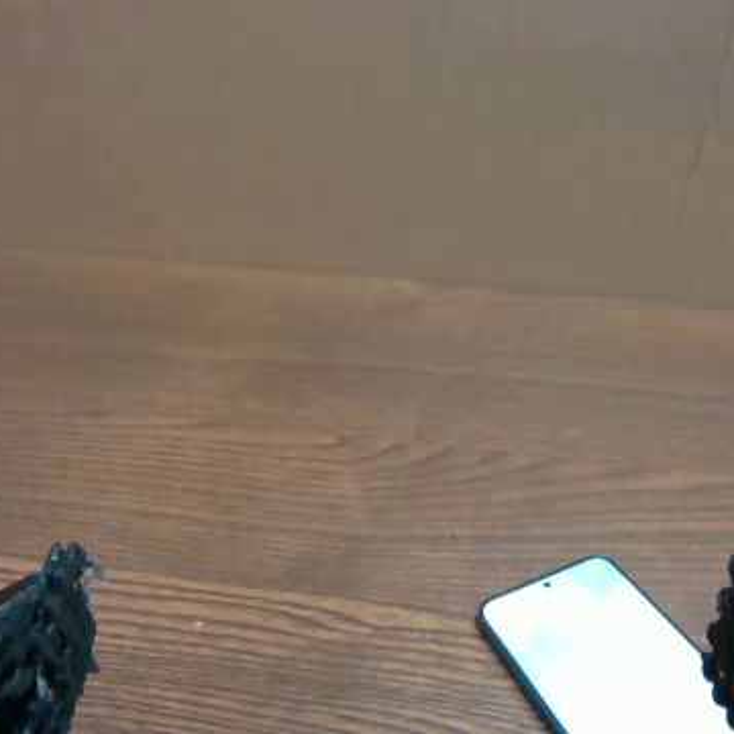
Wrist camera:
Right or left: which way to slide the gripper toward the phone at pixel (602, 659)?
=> Right
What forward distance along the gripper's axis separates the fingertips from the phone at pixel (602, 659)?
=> ~12.0 cm
